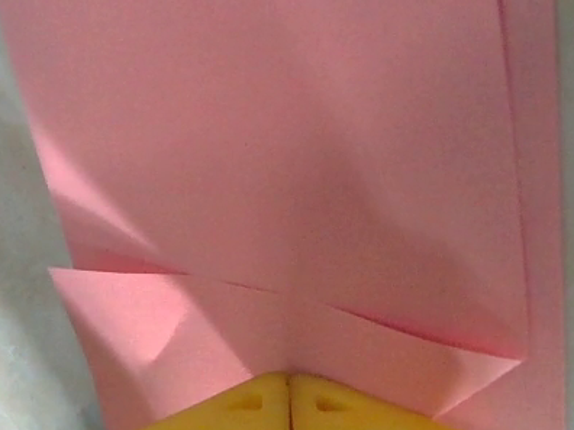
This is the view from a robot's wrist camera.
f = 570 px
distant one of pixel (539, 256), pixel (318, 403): pixel (318, 403)
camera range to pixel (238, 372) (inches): 4.1
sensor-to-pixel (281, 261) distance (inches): 3.4
